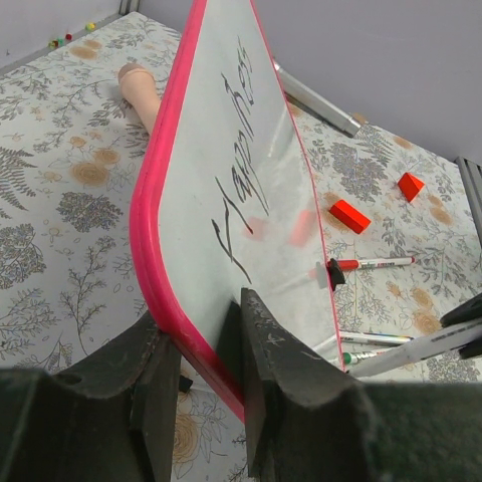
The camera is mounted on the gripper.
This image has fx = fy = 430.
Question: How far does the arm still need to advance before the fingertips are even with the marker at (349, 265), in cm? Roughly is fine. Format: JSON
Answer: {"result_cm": 22}

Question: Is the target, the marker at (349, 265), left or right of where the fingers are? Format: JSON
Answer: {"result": "right"}

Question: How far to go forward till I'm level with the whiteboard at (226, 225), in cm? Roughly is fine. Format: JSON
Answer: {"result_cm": 3}

